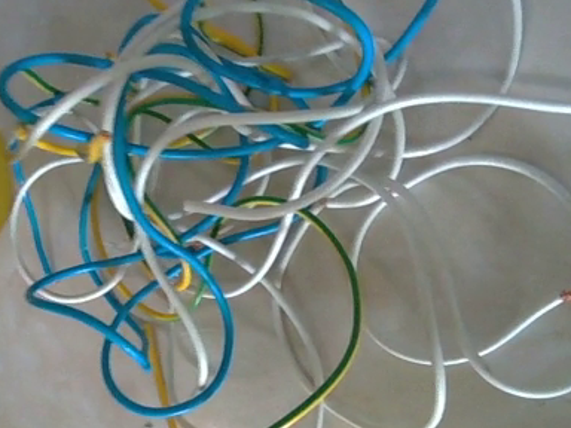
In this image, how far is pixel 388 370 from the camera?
0.394 feet

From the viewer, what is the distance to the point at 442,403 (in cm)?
11.5

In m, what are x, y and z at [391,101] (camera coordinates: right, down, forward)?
(0.019, -0.020, 0.111)

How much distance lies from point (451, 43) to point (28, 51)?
123 millimetres

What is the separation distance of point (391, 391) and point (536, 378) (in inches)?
1.05

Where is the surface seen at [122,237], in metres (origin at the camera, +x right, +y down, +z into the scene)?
(-0.043, 0.006, 0.152)

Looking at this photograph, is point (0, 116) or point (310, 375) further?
point (0, 116)

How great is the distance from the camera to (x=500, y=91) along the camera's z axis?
11.8 cm

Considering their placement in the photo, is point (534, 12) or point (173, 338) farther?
point (173, 338)

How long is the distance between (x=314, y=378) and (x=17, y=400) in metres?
0.094

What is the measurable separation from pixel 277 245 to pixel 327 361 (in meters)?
0.027

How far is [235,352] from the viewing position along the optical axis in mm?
134

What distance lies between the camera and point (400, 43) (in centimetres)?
12.1

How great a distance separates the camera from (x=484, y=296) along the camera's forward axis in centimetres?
11.5

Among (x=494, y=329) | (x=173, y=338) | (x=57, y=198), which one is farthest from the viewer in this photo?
(x=57, y=198)

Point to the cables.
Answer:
(222, 161)

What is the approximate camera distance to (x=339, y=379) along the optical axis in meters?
0.118

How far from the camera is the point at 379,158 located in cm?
12.6
